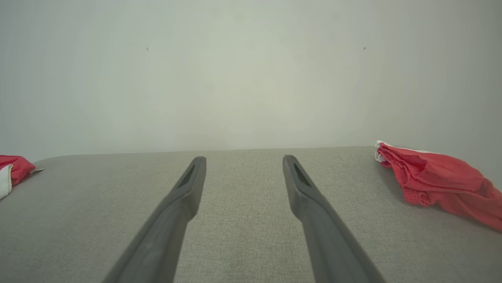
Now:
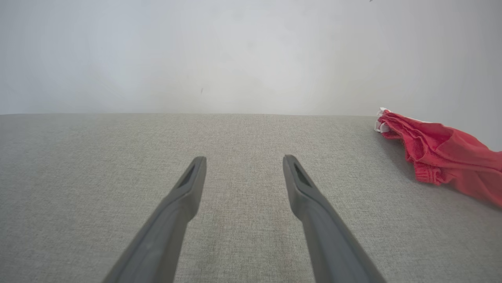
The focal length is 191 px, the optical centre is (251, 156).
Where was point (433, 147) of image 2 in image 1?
[415, 175]
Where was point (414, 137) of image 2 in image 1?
[400, 166]
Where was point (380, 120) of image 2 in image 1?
[378, 151]
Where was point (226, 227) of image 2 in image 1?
[249, 240]
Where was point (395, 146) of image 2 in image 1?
[391, 174]
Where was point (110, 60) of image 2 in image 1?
[154, 110]
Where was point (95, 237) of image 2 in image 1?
hidden
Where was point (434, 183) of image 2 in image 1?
[422, 204]
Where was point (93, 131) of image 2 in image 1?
[146, 169]
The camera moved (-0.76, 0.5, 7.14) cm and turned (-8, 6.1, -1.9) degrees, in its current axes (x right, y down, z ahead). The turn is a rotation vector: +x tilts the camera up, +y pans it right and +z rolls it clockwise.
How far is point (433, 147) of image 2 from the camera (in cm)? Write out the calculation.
Match in image 1: (415, 175)
Lens distortion: too large to triangulate
Estimated depth ≈ 20.0 cm
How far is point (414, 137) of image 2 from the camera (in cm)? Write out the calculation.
Match in image 1: (400, 166)
Lens distortion: small
Corrected for the turn = (400, 166) rotated by (8, -6.1, 1.9) degrees = (370, 144)
Parallax in x = 370 − 414 = -44 px
Pixels from centre = 370 − 251 = 119 px
Depth = (focal length × move right − pixels from centre × move ahead) ÷ parallax = (191 × (-0.76) − 119 × 7.14) ÷ (-44) = (-145.16 − 849.66) ÷ (-44) = -994.82 ÷ (-44) = 22.6 cm
